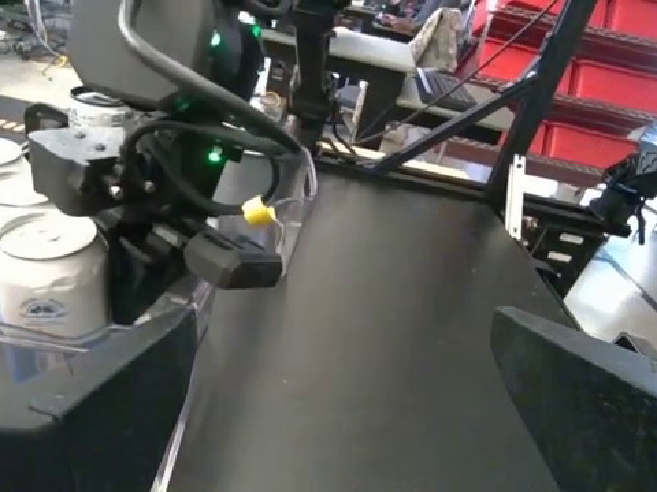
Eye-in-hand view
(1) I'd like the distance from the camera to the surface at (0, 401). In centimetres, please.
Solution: around 5.9cm
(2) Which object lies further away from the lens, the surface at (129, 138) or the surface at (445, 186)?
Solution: the surface at (445, 186)
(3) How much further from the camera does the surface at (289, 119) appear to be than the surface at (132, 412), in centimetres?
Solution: around 69.1cm
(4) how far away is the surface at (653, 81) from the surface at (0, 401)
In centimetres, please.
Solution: around 321.7cm
